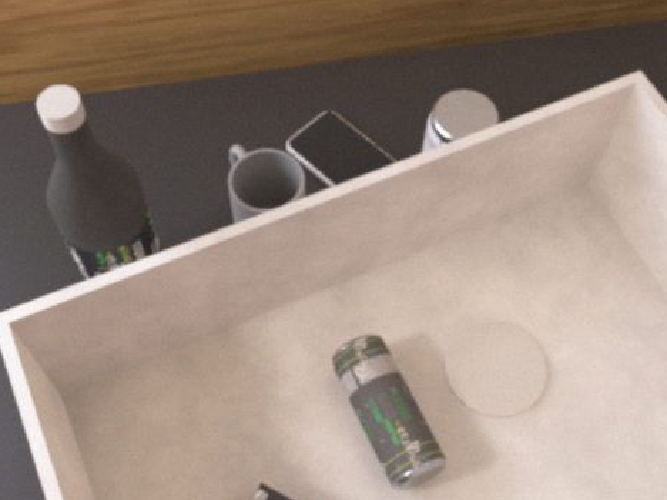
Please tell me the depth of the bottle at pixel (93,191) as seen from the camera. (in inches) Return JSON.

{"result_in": 27.1}

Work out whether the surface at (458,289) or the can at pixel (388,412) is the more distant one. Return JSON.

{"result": "surface at (458,289)"}

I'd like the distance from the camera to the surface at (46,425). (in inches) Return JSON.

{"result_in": 26.7}

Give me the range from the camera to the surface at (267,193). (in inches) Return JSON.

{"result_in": 36.0}

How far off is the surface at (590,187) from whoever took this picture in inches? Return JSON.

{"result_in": 37.6}

